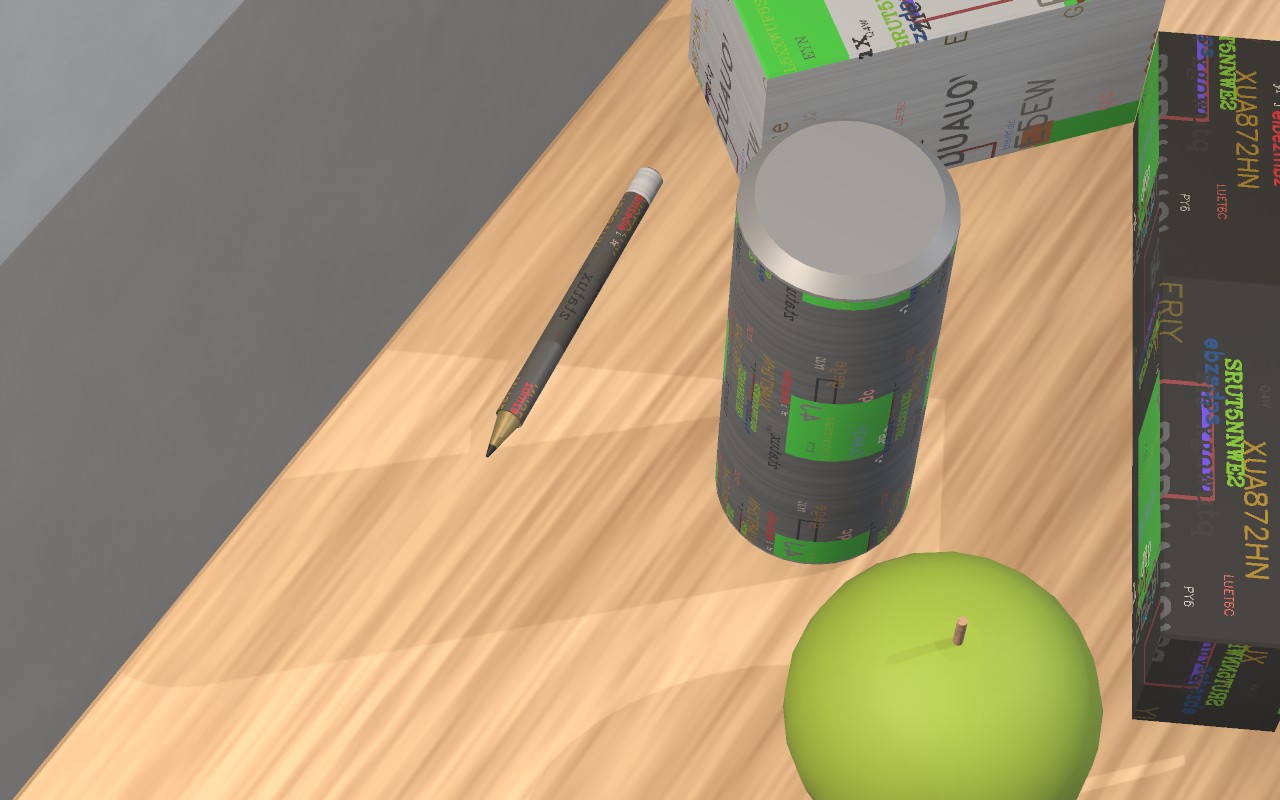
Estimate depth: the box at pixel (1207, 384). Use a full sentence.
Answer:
Looking through the camera, the box at pixel (1207, 384) is about 77.9 centimeters away.
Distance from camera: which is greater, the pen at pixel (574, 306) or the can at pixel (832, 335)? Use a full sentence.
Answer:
Comparing how far the pen at pixel (574, 306) and the can at pixel (832, 335) are from the camera, the farther is the pen.
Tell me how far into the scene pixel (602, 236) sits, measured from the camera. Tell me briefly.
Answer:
In camera coordinates, pixel (602, 236) has a depth of 84.9 centimeters.
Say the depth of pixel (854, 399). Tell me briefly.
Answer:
The scene depth at pixel (854, 399) is 72.8 centimeters.
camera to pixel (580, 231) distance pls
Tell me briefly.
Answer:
The distance from the camera to pixel (580, 231) is 85.9 centimeters.
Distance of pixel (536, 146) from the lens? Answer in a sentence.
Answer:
The distance from the camera to pixel (536, 146) comes out to 166.5 centimeters.
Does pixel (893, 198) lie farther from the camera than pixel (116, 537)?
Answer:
nope
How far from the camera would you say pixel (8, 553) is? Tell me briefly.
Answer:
Pixel (8, 553) has a depth from the camera of 132.8 centimeters.
